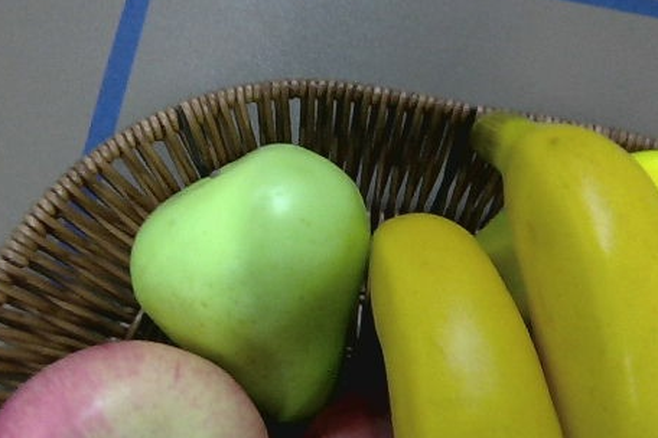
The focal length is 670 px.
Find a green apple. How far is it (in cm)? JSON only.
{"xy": [248, 262], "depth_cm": 18.3}
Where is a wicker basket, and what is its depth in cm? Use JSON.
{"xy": [52, 296], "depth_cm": 22.3}
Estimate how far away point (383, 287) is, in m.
0.159
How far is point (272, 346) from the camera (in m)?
0.192
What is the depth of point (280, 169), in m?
0.195
